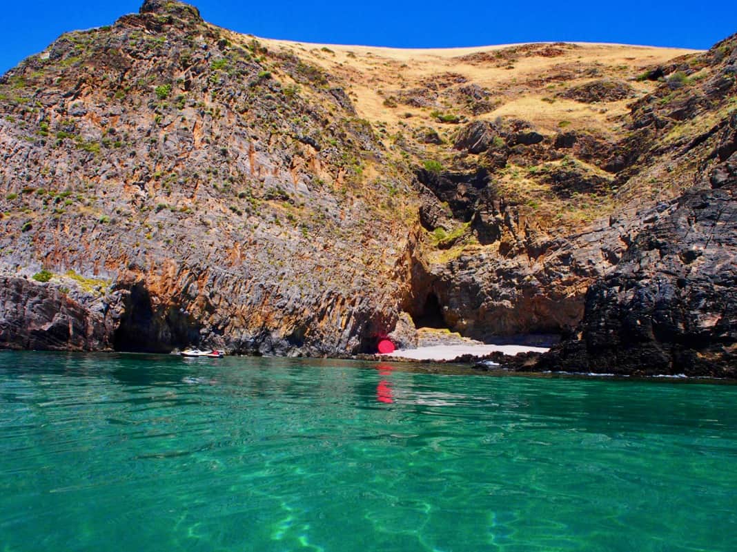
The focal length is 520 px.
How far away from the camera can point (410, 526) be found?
4832mm

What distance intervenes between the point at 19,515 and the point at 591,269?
136 feet

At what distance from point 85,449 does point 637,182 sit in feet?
150

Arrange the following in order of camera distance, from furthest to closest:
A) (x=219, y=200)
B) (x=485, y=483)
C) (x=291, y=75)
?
(x=291, y=75)
(x=219, y=200)
(x=485, y=483)

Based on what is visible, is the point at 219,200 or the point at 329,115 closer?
the point at 219,200

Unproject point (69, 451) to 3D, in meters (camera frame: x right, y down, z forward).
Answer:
(-4.08, 2.40, 7.03)

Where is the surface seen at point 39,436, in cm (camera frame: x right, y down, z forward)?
(-503, 246, 789)

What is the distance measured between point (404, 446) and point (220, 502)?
3420mm

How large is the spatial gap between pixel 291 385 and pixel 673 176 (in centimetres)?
3614

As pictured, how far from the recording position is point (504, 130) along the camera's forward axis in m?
56.3

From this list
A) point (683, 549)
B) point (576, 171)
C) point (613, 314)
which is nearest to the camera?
point (683, 549)

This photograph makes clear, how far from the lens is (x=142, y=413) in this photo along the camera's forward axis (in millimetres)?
10258

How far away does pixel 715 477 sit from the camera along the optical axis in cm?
658

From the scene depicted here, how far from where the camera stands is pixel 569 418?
443 inches

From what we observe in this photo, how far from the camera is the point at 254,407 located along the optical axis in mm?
11727

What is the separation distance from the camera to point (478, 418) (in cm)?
1096

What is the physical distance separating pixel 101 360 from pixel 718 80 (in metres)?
51.1

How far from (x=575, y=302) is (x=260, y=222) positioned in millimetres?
26053

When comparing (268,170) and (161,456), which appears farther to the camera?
(268,170)

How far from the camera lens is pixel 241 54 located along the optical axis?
169 feet

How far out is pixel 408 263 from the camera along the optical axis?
1875 inches

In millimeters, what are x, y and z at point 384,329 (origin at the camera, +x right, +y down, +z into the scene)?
(1310, 4482, 43500)

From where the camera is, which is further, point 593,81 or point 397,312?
point 593,81
